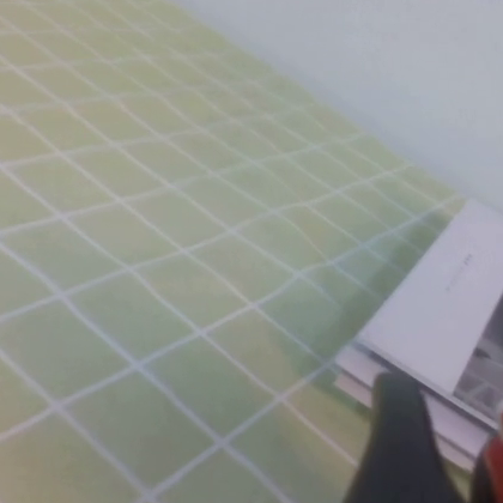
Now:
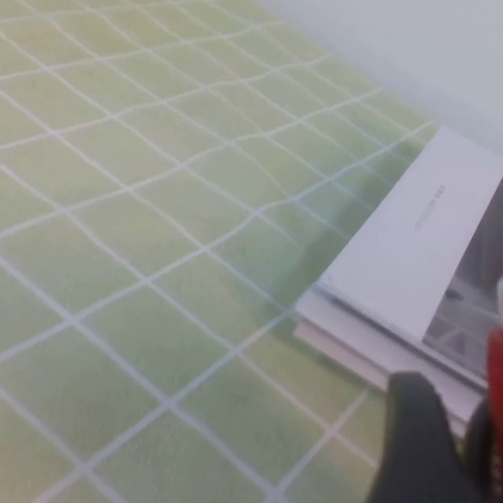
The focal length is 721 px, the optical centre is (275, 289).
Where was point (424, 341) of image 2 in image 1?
[454, 394]
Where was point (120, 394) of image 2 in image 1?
[179, 432]
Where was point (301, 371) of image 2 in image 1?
[339, 419]
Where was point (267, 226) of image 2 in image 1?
[308, 287]
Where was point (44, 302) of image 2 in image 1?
[113, 349]
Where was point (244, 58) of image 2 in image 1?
[287, 134]
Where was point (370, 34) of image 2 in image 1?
[402, 114]
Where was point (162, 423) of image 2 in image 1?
[215, 460]
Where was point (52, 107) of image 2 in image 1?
[118, 177]
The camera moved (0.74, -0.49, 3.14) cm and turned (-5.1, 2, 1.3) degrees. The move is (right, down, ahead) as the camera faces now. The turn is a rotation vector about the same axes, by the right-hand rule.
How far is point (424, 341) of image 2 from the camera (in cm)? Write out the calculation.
Match in image 1: (454, 394)
Lens distortion: small
With the camera's turn undone = (454, 394) rotated by (5.1, -2, -1.3) degrees = (428, 325)
Disparity in y = 325 − 341 = -16 px
Pixels from centre = 325 − 289 = 36 px
Depth = (focal length × move down − pixels from centre × move ahead) / disparity = (721 × (-0.49) − 36 × 3.14) / (-16) = (-353.29 − 113.04) / (-16) = -466.33 / (-16) = 29.1 cm
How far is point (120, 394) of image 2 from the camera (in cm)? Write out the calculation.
Match in image 1: (179, 432)
Lens distortion: small
With the camera's turn undone = (179, 432) rotated by (5.1, -2, -1.3) degrees = (157, 369)
Disparity in x = 157 − 120 = 37 px
Pixels from centre = 157 − 275 = -118 px
Depth = (focal length × move right − pixels from centre × move ahead) / disparity = (721 × 0.74 − (-118) × 3.14) / 37 = (533.54 − (-370.52)) / 37 = 904.06 / 37 = 24.4 cm
